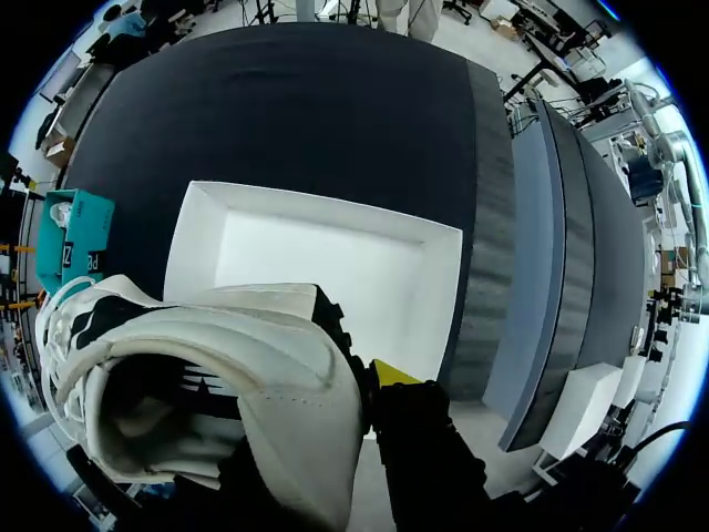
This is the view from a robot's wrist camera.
The camera sees the white shoebox located at column 334, row 266 at a depth of forty centimetres.
As far as I can tell, the spot at column 420, row 134 is forty-two centimetres from the camera.
From the lens, the spot at column 435, row 325 is about thirty-one centimetres away.
